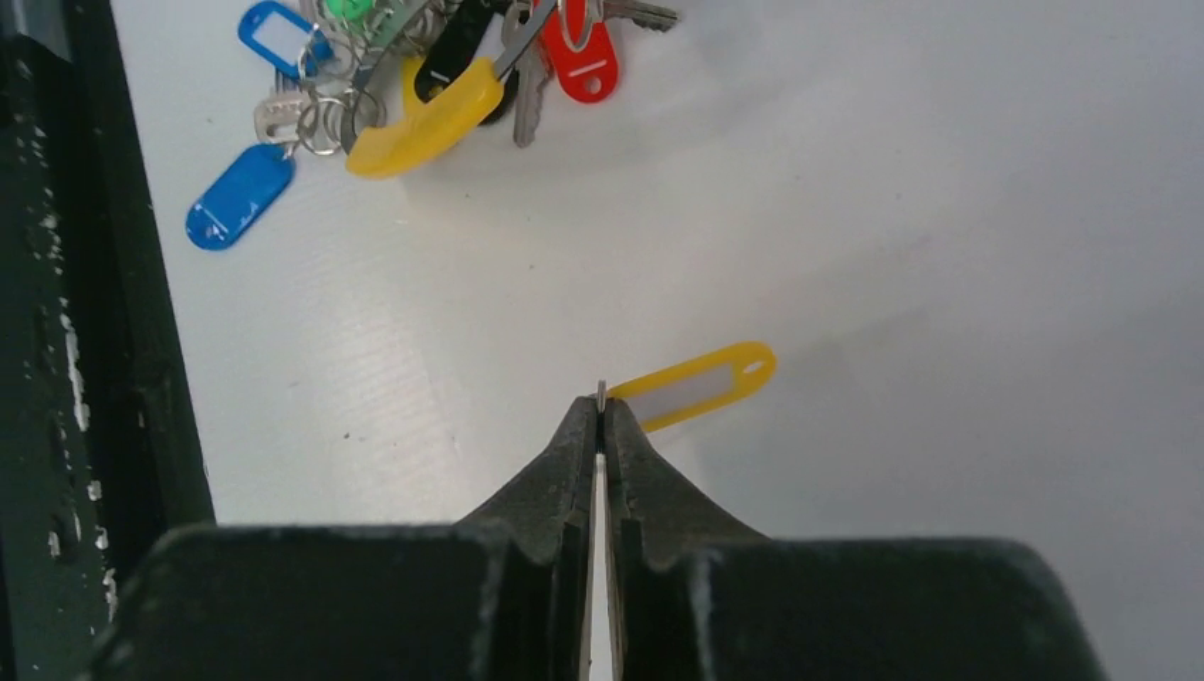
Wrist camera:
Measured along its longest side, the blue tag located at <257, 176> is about 49 mm.
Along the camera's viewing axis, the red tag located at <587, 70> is 214 mm out.
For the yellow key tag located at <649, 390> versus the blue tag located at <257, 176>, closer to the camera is the yellow key tag.
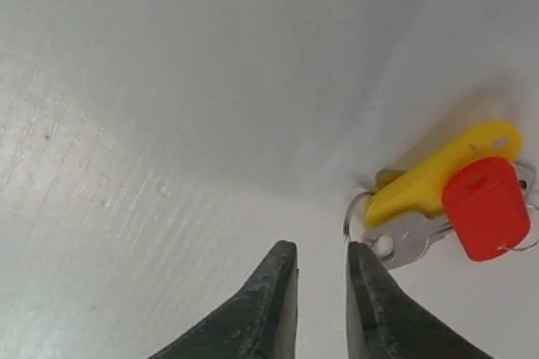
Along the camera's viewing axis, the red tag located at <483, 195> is 172 mm out.
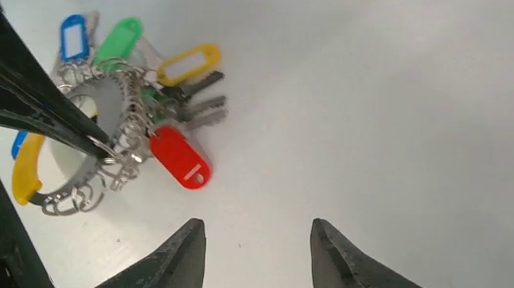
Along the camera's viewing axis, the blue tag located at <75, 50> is 324 mm out.
